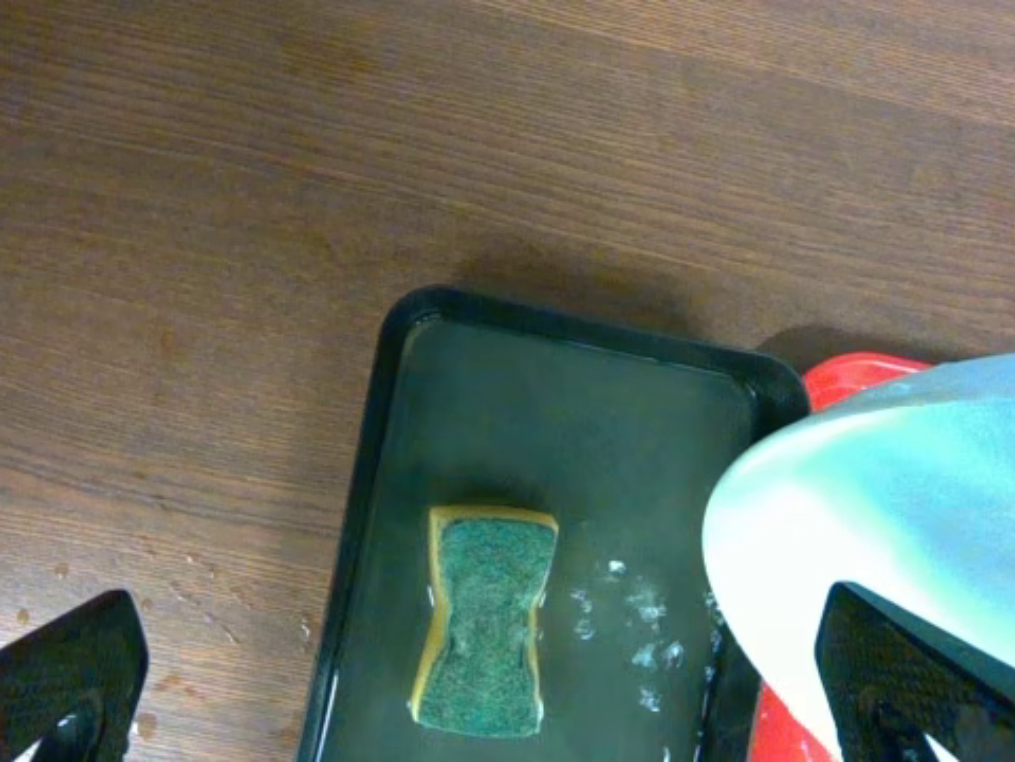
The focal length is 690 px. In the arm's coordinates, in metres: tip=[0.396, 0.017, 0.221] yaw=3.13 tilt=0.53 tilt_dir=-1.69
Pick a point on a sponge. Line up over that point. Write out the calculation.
Sponge: at (491, 542)
Going straight down, the gripper lands at: (453, 490)
Error right in the image: about 0.016 m
Error up in the image: about -0.020 m
Image right, in the arm's axes = (cos(yaw), sin(yaw)) = (cos(3.13), sin(3.13)) = (-1.000, 0.012)
Image up, in the arm's axes = (-sin(yaw), cos(yaw)) = (-0.012, -1.000)
Move = error right * image right + error up * image up = 0.016 * (-1.000, 0.012) + (-0.020) * (-0.012, -1.000) = (-0.016, 0.020) m
New position = tip + move = (0.396, 0.017) + (-0.016, 0.020) = (0.380, 0.037) m
Distance to move = sqrt((-0.016)^2 + 0.020^2) = 0.026 m
Lined up before moving (within 0.02 m)? 0.026 >= 0.02, so no
